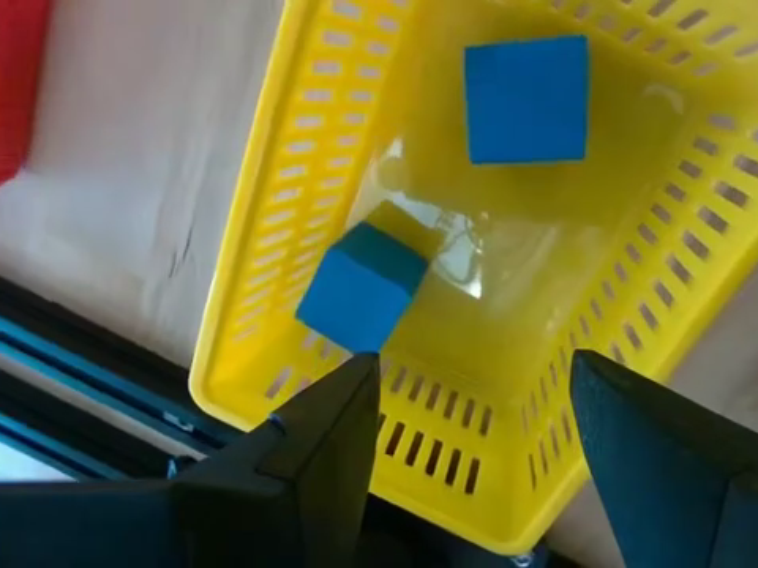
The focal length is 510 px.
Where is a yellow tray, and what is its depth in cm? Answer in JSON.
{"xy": [594, 253], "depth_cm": 17.2}
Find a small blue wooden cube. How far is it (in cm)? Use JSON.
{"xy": [528, 76], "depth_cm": 12.6}
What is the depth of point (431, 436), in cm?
17.5
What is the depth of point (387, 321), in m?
0.159
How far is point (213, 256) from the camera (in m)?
0.202
